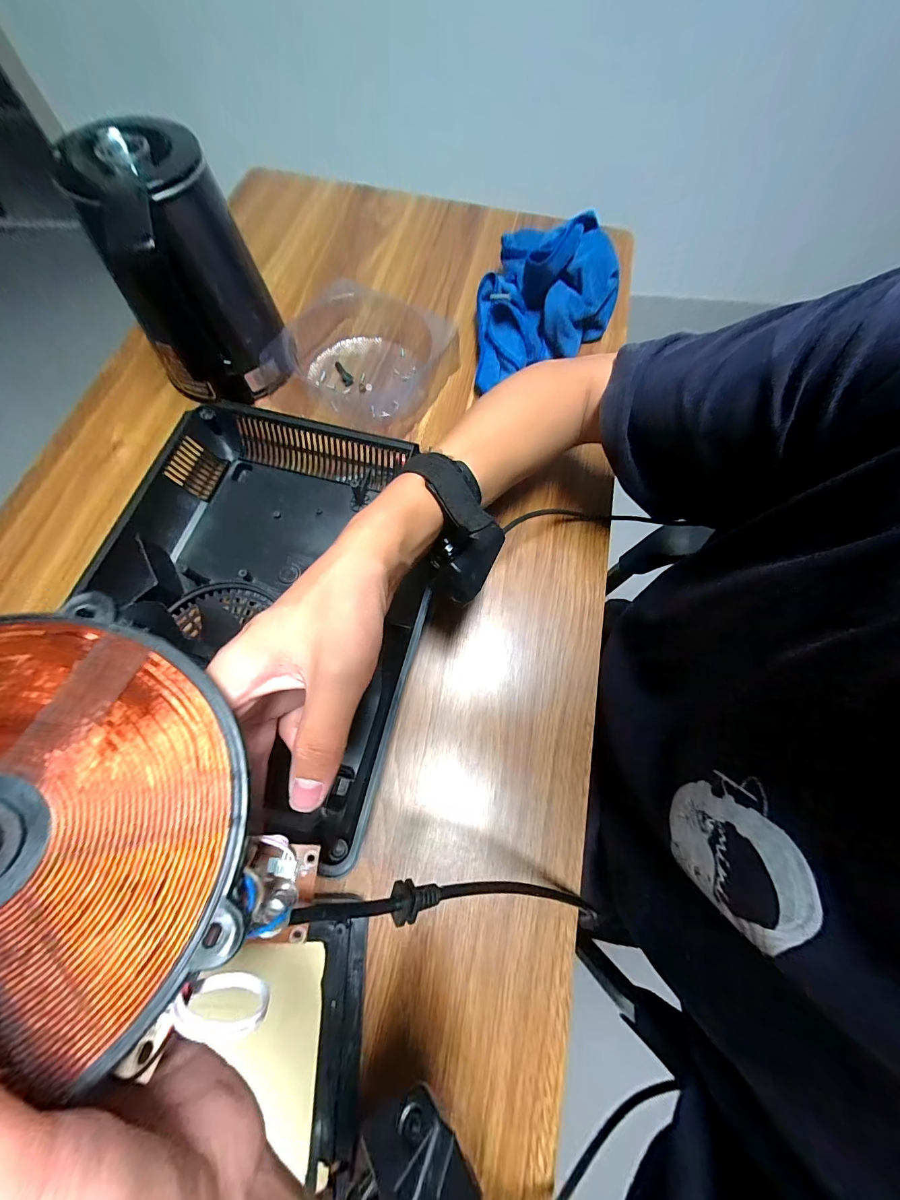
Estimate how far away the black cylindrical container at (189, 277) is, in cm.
37.6
